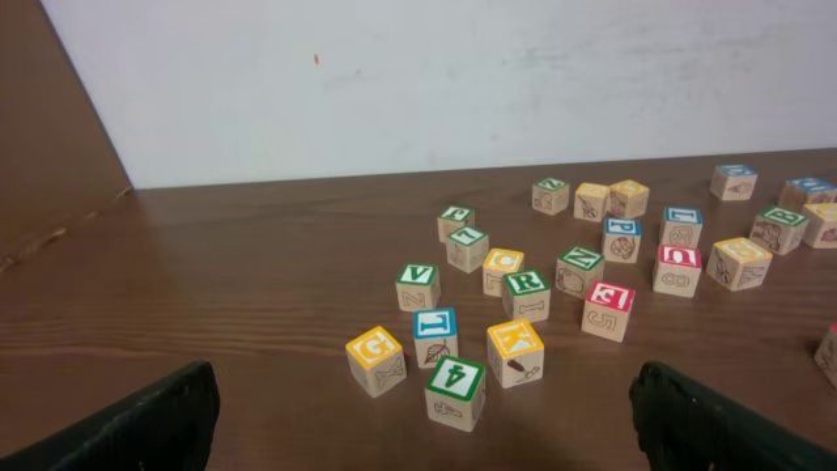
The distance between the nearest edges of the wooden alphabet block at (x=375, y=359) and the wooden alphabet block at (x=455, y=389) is 3cm.
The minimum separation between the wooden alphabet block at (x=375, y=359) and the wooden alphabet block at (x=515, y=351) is 6cm.
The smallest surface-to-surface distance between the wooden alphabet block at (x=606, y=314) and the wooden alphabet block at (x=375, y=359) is 14cm.
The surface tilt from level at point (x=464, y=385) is 1 degree.
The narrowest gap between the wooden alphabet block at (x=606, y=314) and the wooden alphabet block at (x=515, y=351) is 5cm.
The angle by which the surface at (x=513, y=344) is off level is 2 degrees.
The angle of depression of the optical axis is 31 degrees.
